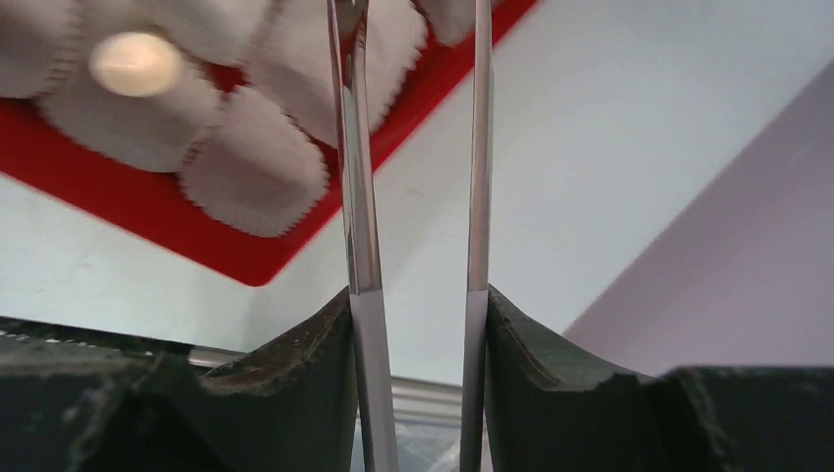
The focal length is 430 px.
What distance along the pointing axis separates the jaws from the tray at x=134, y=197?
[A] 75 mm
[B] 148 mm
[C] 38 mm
[A] 75 mm
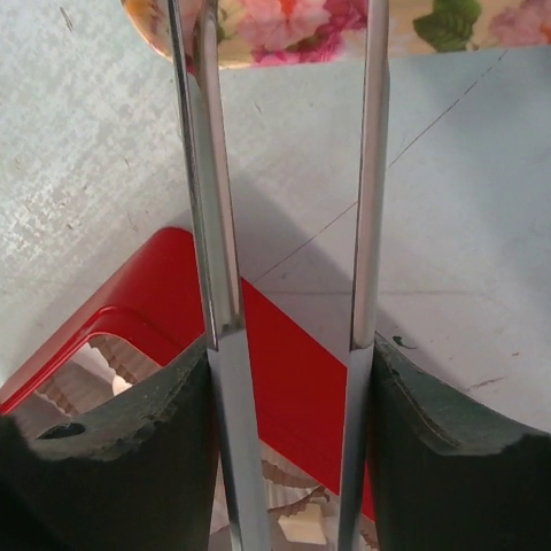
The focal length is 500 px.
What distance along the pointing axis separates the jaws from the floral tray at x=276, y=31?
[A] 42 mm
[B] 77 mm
[B] 77 mm
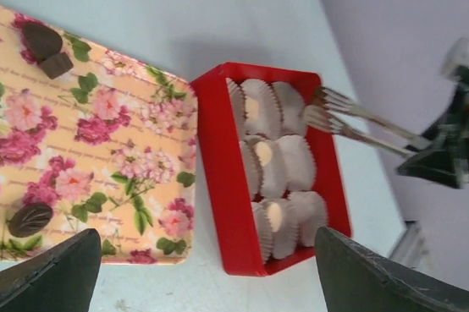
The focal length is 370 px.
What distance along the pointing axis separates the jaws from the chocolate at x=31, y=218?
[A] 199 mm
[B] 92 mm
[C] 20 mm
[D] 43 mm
[B] 92 mm
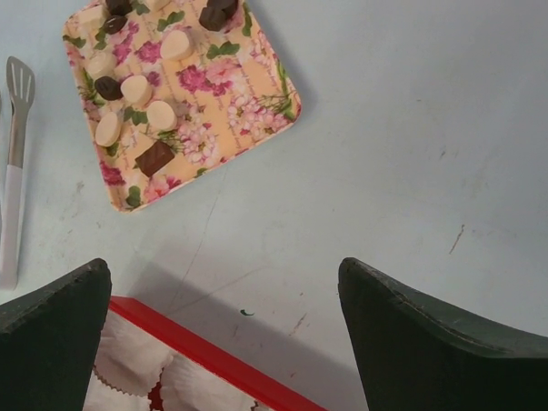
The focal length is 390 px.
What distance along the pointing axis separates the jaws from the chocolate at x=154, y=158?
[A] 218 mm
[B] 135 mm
[A] 218 mm
